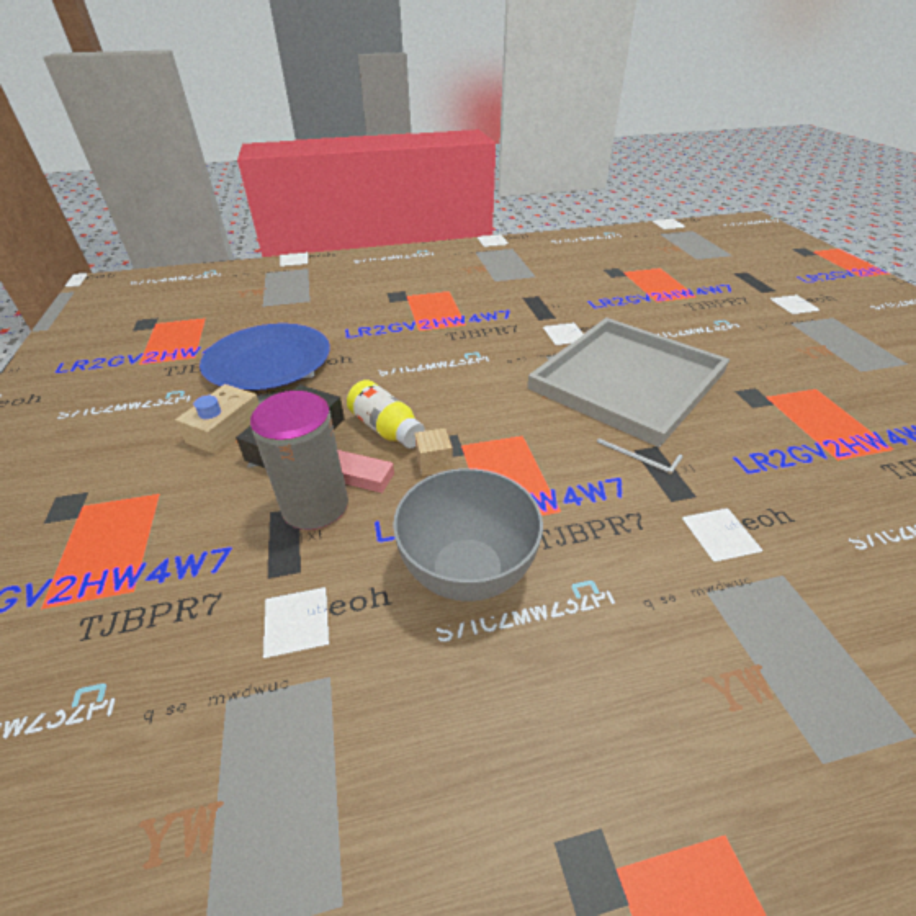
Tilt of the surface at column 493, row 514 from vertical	31 degrees
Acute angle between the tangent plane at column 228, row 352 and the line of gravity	70 degrees
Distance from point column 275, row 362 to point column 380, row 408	0.23 m
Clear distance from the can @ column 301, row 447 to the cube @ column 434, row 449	0.08 m
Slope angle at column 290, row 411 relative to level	0 degrees
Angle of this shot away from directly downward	48 degrees
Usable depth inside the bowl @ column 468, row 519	0.06 m
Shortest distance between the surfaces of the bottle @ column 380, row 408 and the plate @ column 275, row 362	0.10 m
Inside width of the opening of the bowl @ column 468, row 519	0.12 m
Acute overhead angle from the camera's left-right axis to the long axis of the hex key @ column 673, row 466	37 degrees
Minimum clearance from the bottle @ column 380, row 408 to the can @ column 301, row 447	0.08 m
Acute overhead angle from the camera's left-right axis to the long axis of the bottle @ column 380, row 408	47 degrees
